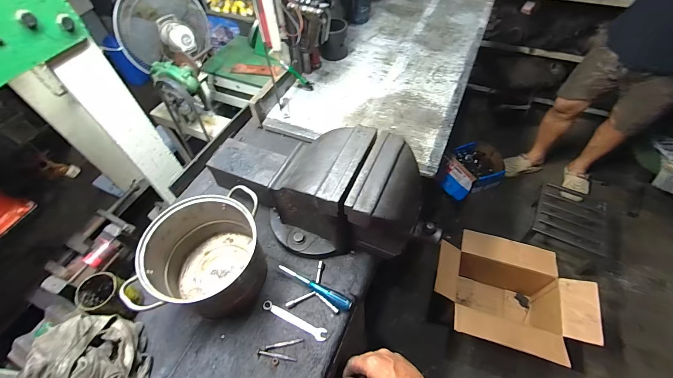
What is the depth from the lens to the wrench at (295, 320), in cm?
66.5
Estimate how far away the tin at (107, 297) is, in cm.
64.4
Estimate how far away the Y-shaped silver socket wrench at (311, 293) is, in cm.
70.4
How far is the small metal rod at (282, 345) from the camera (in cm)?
64.0
